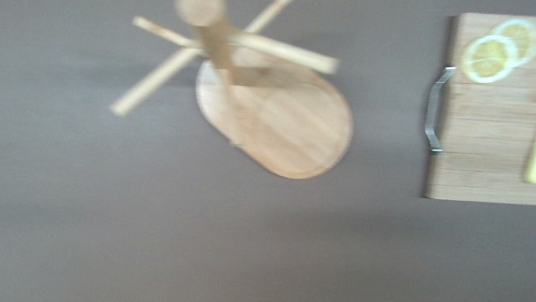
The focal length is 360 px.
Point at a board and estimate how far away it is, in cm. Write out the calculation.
Pixel: (486, 124)
Edge pixels: (480, 201), (491, 14)
Apparent size = √((491 − 480)² + (201 − 14)²) = 187 px
Physical size ≈ 24.2 cm
Depth = focal length × physical size ÷ apparent size = 360 × 24.2 ÷ 187 = 46.6 cm
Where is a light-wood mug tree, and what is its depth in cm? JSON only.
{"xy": [260, 93], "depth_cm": 48.1}
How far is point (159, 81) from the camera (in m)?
0.259
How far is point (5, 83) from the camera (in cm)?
49.0
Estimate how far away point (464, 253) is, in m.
0.528
